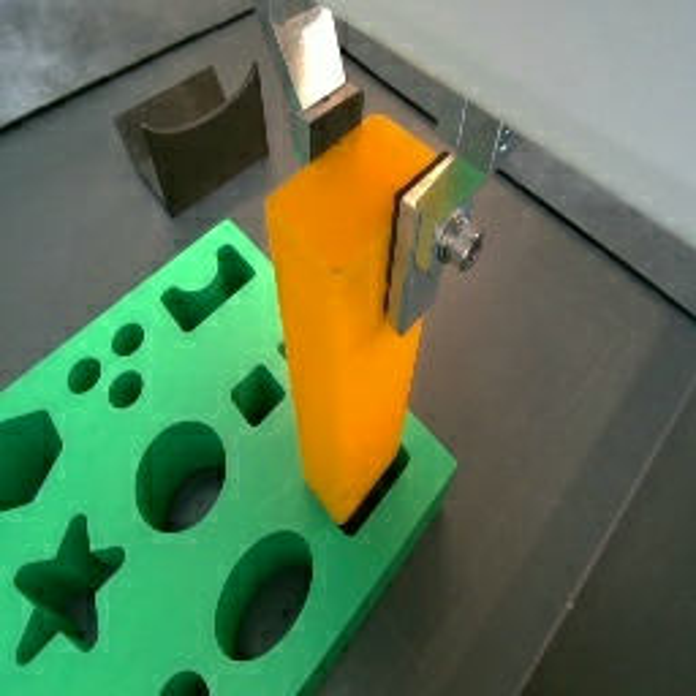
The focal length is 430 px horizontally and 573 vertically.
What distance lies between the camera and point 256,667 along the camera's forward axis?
201 mm

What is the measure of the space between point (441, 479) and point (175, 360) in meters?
0.18

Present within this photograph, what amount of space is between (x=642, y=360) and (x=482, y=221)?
161 mm

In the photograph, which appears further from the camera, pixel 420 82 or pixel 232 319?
pixel 420 82

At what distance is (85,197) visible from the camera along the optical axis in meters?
0.44

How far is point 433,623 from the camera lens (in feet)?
0.83

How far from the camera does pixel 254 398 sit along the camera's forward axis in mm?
293

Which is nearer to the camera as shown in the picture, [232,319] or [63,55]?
[232,319]

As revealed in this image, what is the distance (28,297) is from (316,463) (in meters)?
0.33

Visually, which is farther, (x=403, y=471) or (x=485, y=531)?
(x=485, y=531)

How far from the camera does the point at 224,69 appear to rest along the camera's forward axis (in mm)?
547

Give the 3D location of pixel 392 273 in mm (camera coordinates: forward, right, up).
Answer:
(127, 16, 17)

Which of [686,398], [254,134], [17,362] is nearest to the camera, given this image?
[686,398]

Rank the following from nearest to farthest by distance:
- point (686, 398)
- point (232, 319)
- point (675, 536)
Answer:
point (675, 536) < point (232, 319) < point (686, 398)

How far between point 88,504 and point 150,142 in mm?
241

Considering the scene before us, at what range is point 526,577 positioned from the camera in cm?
26.4

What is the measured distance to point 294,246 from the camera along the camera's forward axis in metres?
0.12

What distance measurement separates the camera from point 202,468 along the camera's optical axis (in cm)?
29.3

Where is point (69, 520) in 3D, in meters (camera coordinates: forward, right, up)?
(0.234, -0.150, -0.071)

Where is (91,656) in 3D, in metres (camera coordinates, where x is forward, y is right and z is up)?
(0.204, -0.120, -0.111)

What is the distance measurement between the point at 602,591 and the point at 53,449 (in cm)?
35.3

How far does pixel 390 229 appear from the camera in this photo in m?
0.12

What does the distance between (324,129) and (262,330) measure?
0.569ft
